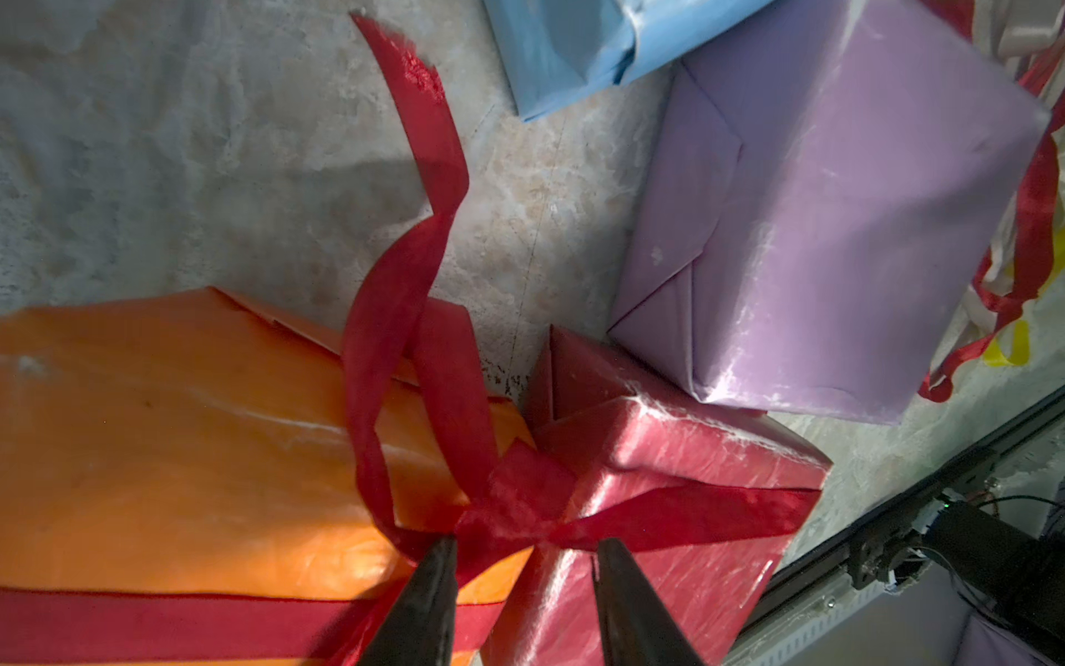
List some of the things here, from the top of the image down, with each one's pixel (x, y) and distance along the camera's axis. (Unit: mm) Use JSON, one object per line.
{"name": "blue gift box", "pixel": [555, 54], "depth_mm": 119}
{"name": "purple gift box", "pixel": [828, 181], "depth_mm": 124}
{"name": "red gift box", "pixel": [625, 432], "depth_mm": 133}
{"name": "orange gift box", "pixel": [177, 475], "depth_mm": 85}
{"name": "red ribbon", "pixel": [147, 619], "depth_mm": 89}

